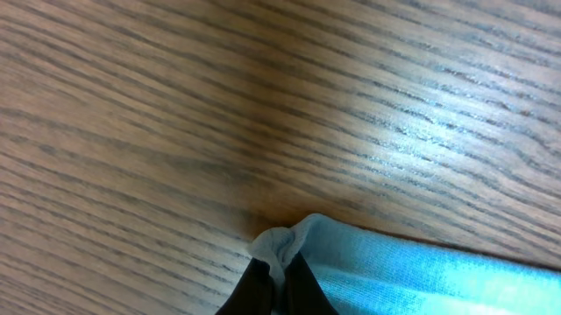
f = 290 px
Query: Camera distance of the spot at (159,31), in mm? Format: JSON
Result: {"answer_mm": 90}
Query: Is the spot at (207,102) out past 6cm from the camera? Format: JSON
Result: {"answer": true}
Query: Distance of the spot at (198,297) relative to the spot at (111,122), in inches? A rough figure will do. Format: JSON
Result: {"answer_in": 3}
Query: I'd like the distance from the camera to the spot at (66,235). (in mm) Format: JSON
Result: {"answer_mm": 112}
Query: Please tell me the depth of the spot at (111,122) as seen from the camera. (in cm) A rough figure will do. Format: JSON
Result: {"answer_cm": 10}
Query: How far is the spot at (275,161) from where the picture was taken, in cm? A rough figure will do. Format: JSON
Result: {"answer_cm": 9}
